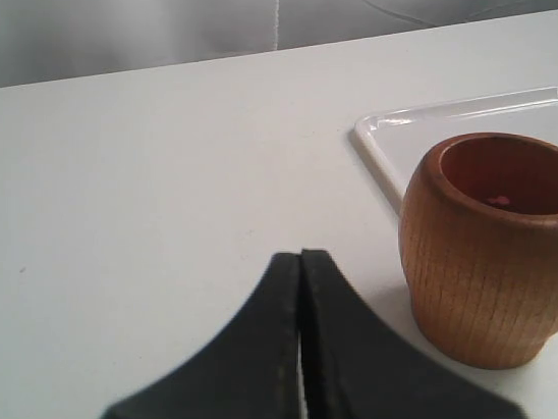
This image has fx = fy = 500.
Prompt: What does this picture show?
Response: A dark gripper reaches over a pale tabletop with a reddish-brown cup-shaped container and a white tray on the right.

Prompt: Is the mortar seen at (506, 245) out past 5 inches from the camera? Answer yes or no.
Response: yes

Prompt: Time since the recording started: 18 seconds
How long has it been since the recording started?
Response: 18 seconds

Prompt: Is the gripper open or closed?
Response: The gripper looks closed, with its dark fingers meeting along a thin line.

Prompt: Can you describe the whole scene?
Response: A pale, mostly bare table fills most of the view, with a grey surface beyond its far edge. On the right, a rounded reddish-brown vessel stands in front of a shallow white tray. A dark gripper comes in from the bottom of the picture.

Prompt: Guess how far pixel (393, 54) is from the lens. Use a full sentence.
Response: Pixel (393, 54) appears at a camera distance of 23.1 inches.

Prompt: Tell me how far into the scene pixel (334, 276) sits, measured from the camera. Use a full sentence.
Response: The distance between the camera and pixel (334, 276) comes out to 4.0 inches.

